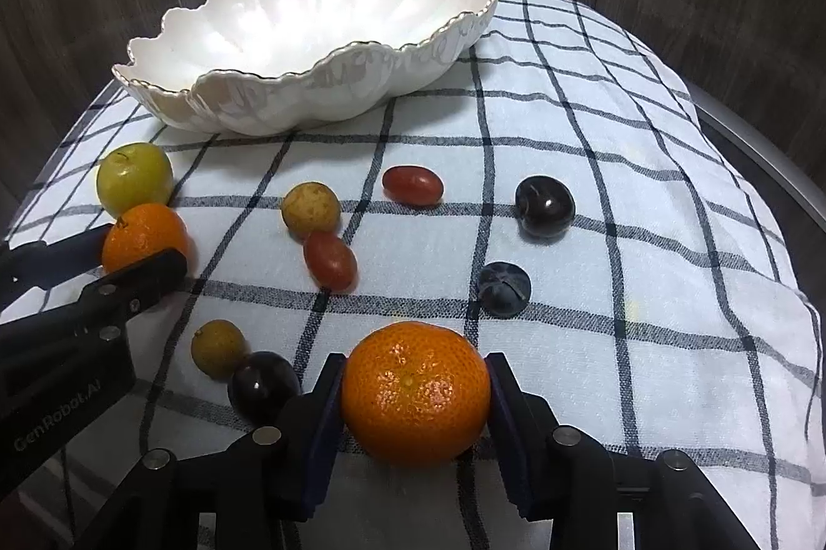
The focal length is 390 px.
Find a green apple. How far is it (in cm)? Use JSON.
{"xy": [134, 173], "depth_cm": 15.9}
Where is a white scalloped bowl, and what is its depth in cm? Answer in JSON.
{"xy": [297, 47], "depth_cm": 28.7}
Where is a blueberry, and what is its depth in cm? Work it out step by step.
Position in the image: (505, 283)
Opposite edges: (503, 262), (503, 318)
Size in the image = 318 - 262 = 56 px
Physical size ≈ 2.1 cm
Distance from the camera = focal length · physical size / size in the image = 390 · 2.1 / 56 = 14.6 cm
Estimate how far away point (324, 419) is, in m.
0.08
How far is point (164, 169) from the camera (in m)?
0.17
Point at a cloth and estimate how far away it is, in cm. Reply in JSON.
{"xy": [668, 326], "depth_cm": 13.6}
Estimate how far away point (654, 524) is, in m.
0.05
